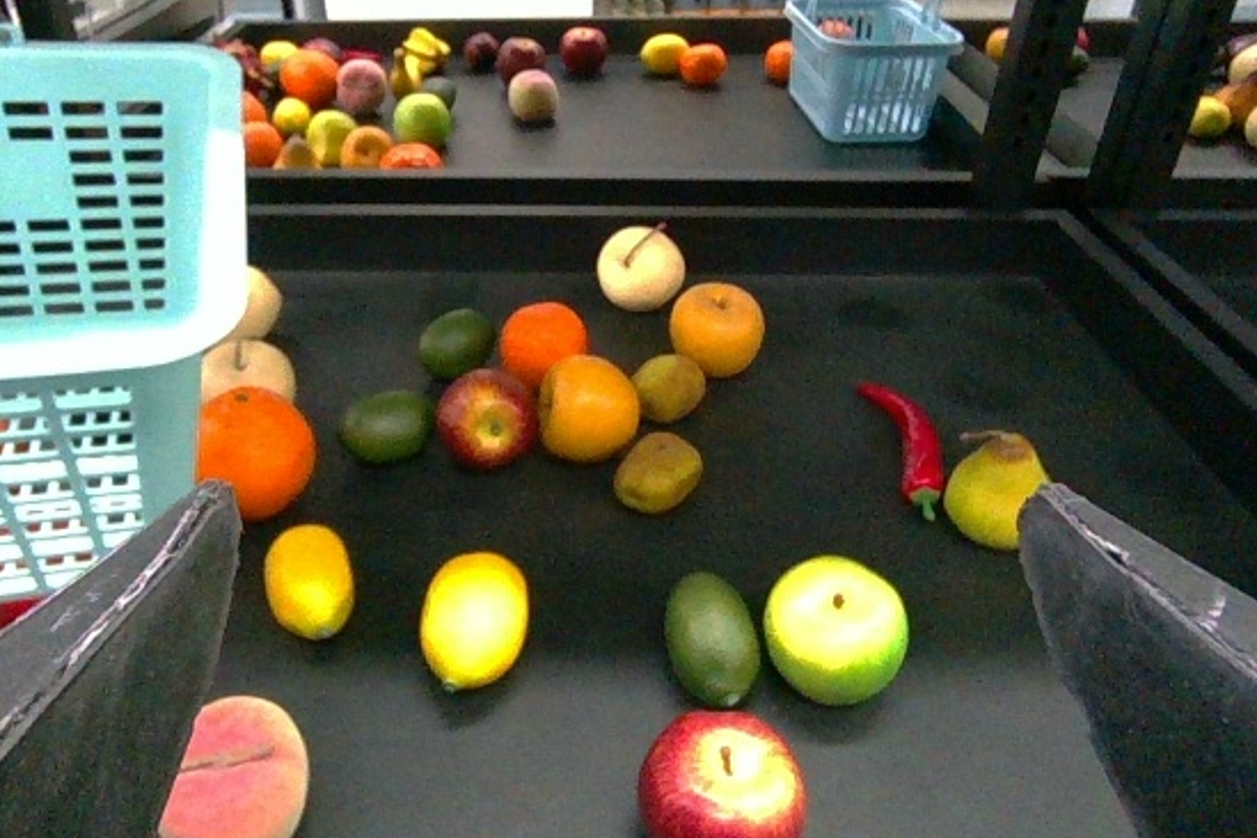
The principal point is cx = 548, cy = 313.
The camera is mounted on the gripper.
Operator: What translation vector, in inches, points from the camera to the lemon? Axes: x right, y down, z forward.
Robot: -1.7, 7.4, 21.9
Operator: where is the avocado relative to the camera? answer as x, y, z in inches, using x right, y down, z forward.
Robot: 3.9, 7.7, 21.7
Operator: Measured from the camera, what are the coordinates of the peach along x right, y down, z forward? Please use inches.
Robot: -6.2, 9.2, 17.9
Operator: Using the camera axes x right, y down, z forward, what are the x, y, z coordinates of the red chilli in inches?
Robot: 11.9, 4.1, 29.0
